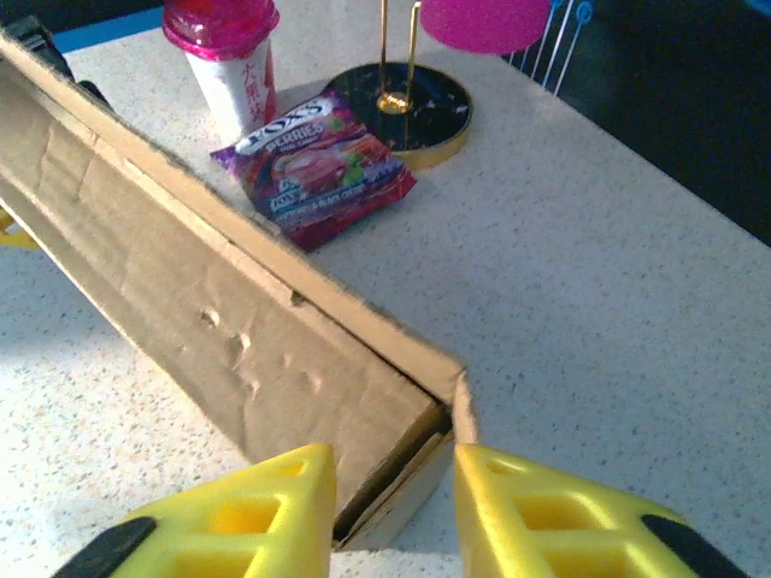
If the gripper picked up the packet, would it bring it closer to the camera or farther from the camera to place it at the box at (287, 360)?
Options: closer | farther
closer
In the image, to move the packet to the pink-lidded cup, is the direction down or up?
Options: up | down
up
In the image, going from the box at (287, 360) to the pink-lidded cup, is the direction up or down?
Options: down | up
up
